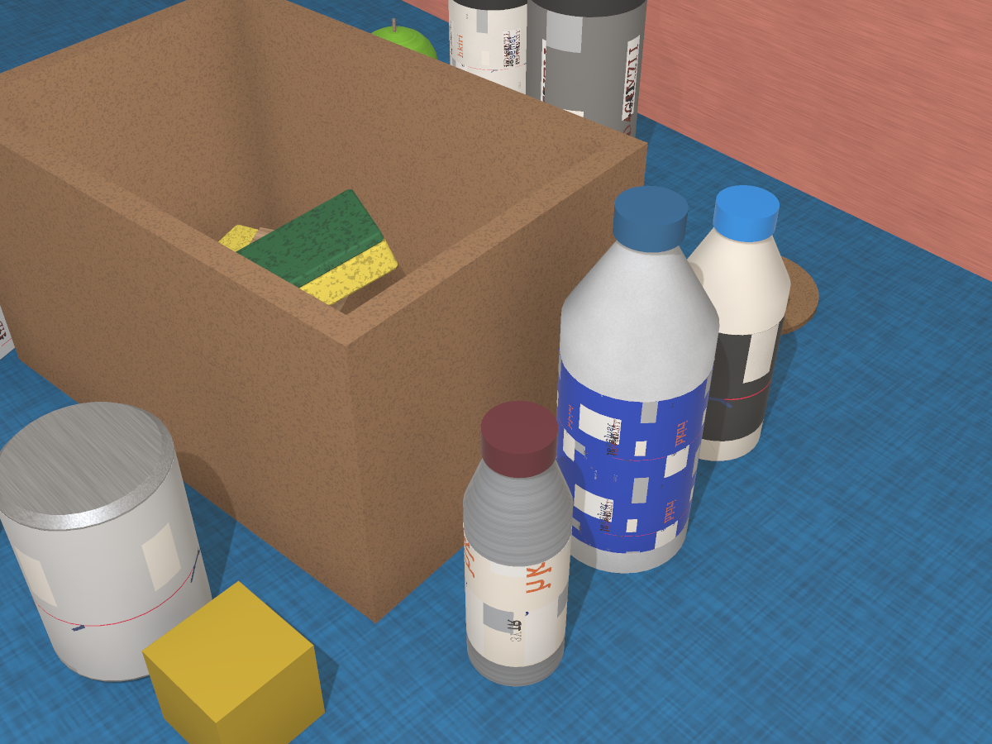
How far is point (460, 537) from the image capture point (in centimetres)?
58.1

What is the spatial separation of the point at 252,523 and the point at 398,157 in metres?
0.223

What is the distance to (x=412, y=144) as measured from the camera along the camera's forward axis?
65.1 cm

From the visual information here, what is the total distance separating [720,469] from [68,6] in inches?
31.26

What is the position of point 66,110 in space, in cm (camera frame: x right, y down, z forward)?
(-23.4, -14.2, 63.5)

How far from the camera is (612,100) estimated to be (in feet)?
2.466

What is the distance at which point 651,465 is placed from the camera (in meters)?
0.526

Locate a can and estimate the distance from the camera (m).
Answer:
(102, 534), 0.463 m

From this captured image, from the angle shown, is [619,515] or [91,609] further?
[619,515]

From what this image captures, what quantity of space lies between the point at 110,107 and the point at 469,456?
0.297 metres

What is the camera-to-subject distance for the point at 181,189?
2.368 ft

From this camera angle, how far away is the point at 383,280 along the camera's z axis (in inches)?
29.03

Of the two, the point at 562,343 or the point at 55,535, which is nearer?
the point at 55,535

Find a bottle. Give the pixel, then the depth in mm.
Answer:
(517, 547), 463 mm

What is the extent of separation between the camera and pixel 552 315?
556mm

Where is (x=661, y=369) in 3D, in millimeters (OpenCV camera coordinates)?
(69, -1, 489)

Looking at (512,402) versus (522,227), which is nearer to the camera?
(512,402)

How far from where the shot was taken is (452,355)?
50.2 centimetres

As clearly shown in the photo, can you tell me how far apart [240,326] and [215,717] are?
158mm
